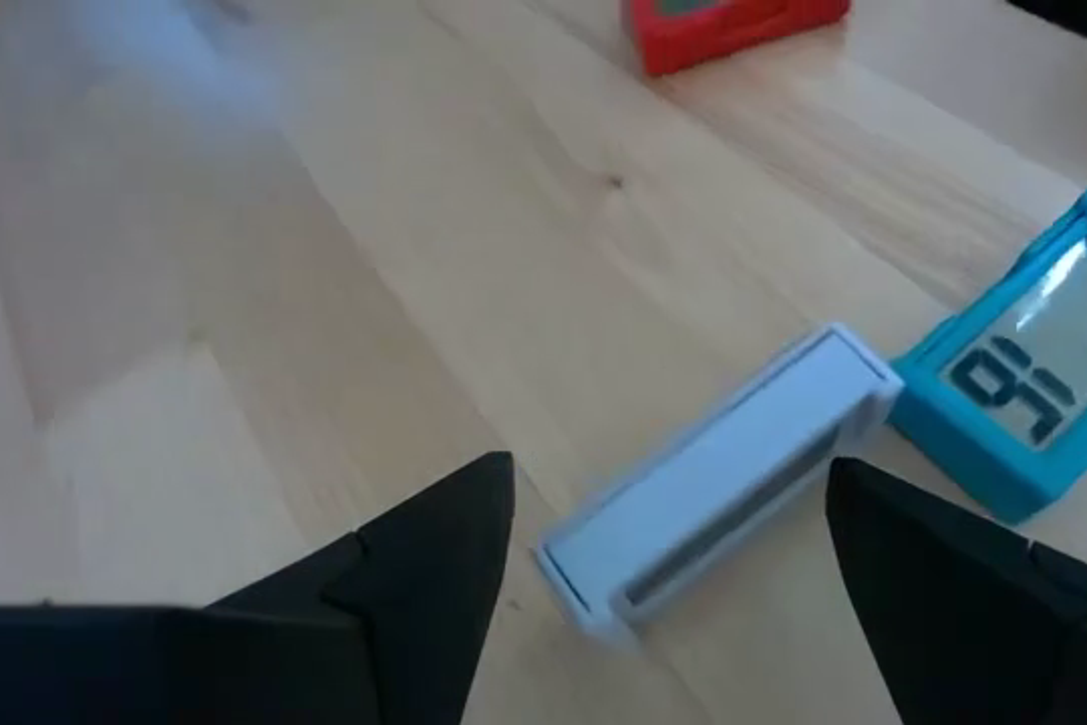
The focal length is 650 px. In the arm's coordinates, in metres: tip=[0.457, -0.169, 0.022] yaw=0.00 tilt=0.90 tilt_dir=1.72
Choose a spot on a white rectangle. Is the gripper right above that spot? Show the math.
White rectangle: pixel (723, 484)
Spot straight below the gripper: (668, 482)
Offset right in the image ~ 0.009 m
Offset up in the image ~ -0.004 m
Image right, in the arm's axes = (cos(yaw), sin(yaw)) = (cos(0.00), sin(0.00)) = (1.000, 0.000)
Image up, in the arm's axes = (-sin(yaw), cos(yaw)) = (0.000, 1.000)
Move = offset right * image right + offset up * image up = 0.009 * (1.000, 0.000) + (-0.004) * (0.000, 1.000) = (0.009, -0.004) m
Target = tip + move = (0.457, -0.169) + (0.009, -0.004) = (0.466, -0.173) m
Length of the move = sqrt(0.009**2 + (-0.004)**2) = 0.010 m
Lined up (within 0.02 m)? 0.010 < 0.02, so yes
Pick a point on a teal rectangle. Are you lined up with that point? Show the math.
Teal rectangle: pixel (1065, 343)
Spot straight below the gripper: (668, 482)
Offset right in the image ~ 0.074 m
Offset up in the image ~ 0.026 m
Image right, in the arm's axes = (cos(yaw), sin(yaw)) = (cos(0.00), sin(0.00)) = (1.000, 0.000)
Image up, in the arm's axes = (-sin(yaw), cos(yaw)) = (0.000, 1.000)
Move = offset right * image right + offset up * image up = 0.074 * (1.000, 0.000) + 0.026 * (0.000, 1.000) = (0.074, 0.026) m
Target = tip + move = (0.457, -0.169) + (0.074, 0.026) = (0.531, -0.143) m
Length of the move = sqrt(0.074**2 + 0.026**2) = 0.078 m
Lined up (within 0.02 m)? 0.078 >= 0.02, so no
